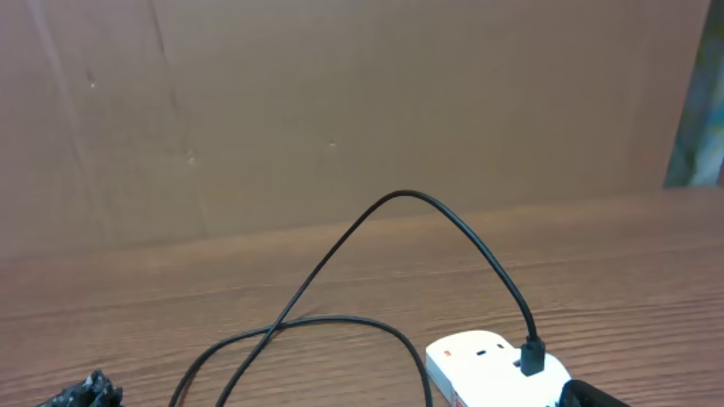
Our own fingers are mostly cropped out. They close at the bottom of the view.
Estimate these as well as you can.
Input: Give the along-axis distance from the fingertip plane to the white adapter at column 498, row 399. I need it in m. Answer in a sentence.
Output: The forward offset of the white adapter at column 498, row 399 from the gripper's fingertips along the tool axis is 0.134 m.
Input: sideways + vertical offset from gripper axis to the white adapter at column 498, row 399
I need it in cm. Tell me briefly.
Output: Go 9.3 cm to the right and 12.7 cm down.
